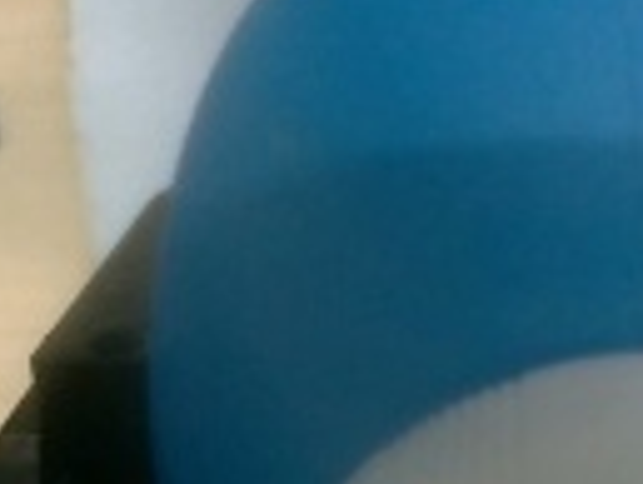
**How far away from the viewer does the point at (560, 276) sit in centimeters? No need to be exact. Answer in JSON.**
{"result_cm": 7}

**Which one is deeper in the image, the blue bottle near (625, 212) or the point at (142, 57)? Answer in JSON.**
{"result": "point at (142, 57)"}

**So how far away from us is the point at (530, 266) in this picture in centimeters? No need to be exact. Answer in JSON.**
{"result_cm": 7}

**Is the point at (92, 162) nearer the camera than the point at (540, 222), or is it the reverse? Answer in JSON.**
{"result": "point at (540, 222)"}

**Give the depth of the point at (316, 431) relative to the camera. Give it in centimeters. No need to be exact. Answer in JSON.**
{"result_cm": 8}

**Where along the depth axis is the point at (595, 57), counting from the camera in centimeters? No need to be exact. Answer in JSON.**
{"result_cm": 8}

